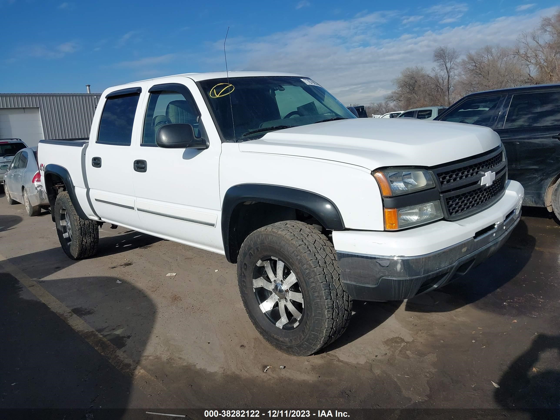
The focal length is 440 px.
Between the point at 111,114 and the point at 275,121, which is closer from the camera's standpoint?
the point at 275,121

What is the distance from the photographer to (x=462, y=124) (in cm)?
355

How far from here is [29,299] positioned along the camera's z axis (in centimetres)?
456

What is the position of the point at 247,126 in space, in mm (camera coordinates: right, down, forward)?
(-264, -675, 3578)

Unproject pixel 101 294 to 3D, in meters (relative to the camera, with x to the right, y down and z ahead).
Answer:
(-1.85, 0.87, 4.60)

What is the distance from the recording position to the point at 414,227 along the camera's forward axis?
259 centimetres

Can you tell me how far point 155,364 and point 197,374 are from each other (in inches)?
14.4

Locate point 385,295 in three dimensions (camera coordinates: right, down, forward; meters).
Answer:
(0.62, 0.50, 2.60)

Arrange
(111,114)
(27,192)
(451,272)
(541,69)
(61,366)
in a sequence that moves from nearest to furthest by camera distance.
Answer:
(451,272) < (61,366) < (111,114) < (27,192) < (541,69)

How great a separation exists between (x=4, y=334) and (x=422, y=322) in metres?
3.49

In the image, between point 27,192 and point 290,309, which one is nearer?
point 290,309

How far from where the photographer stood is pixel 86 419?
2615 millimetres

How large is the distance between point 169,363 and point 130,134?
7.63 feet

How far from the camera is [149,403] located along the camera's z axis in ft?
8.97

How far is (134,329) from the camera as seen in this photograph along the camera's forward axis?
12.3 ft

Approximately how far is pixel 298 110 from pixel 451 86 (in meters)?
39.4

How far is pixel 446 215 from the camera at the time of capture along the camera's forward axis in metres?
2.68

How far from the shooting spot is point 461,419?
241 centimetres

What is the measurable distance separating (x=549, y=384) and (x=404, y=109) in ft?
131

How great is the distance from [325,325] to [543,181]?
13.3 feet

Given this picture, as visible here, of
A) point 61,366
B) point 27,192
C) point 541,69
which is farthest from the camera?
point 541,69

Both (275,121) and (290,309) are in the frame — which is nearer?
(290,309)

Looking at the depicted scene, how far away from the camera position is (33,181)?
948cm
